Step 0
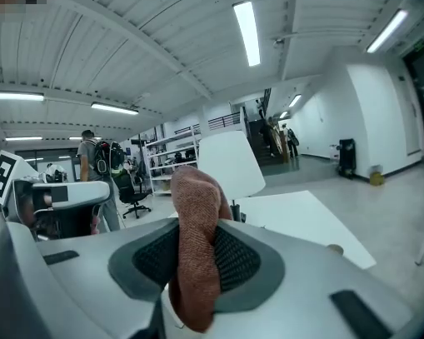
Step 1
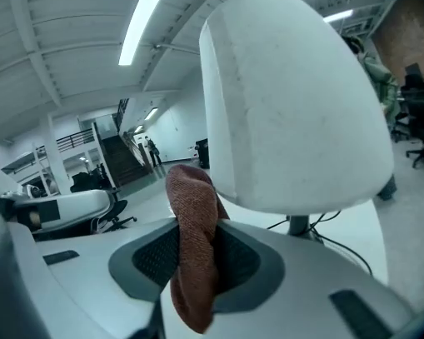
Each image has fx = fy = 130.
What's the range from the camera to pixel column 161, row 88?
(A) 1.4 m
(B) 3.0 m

B

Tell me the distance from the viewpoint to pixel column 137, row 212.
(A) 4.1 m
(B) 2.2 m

B

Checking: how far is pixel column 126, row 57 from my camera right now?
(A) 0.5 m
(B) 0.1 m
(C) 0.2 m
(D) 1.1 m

D

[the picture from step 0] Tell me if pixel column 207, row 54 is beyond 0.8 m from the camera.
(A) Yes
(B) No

A

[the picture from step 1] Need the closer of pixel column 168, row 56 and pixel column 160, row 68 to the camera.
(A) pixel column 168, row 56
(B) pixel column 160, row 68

A

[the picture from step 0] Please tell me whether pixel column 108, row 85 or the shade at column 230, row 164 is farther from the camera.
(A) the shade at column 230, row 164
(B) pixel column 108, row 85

B

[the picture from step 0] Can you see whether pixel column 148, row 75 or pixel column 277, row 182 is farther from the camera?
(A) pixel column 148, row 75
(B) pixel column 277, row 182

B

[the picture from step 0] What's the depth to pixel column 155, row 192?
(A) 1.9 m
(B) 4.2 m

B

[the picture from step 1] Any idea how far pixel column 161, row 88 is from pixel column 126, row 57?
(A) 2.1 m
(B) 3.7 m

A

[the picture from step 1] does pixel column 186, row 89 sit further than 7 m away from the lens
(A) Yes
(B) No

B

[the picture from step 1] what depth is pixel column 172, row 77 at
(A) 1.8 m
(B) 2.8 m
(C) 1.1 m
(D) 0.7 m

B

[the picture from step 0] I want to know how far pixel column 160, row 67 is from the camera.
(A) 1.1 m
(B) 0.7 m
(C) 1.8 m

C

